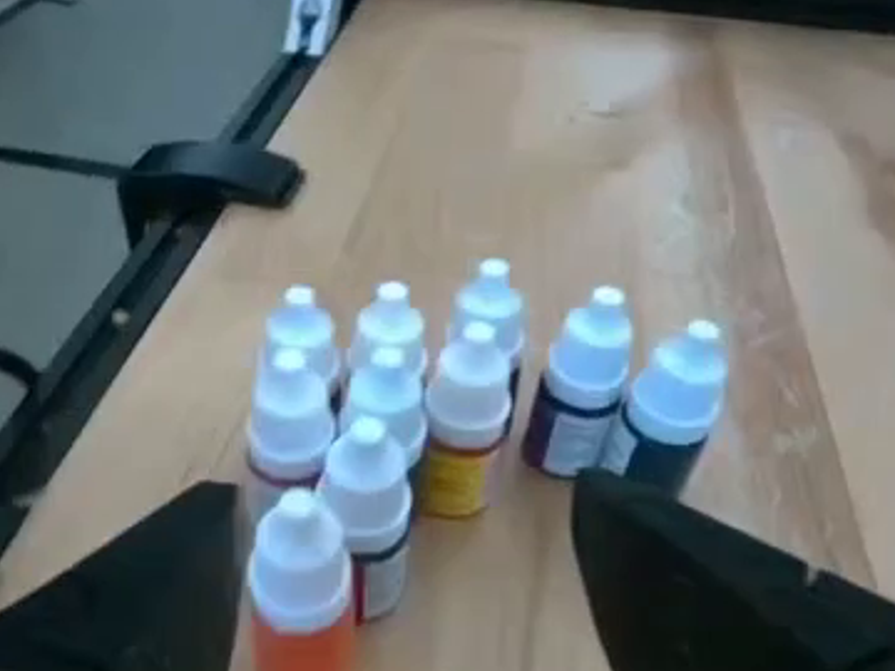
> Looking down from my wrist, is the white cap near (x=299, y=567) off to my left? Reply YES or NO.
YES
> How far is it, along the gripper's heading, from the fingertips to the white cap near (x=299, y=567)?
~0.012 m
